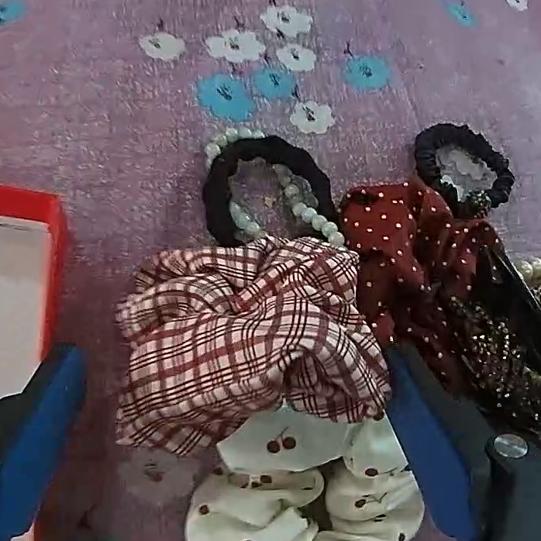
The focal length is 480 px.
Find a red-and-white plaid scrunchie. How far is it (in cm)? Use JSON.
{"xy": [231, 332], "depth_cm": 11.0}
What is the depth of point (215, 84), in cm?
21.0
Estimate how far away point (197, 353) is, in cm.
11.0
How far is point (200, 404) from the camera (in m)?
0.105
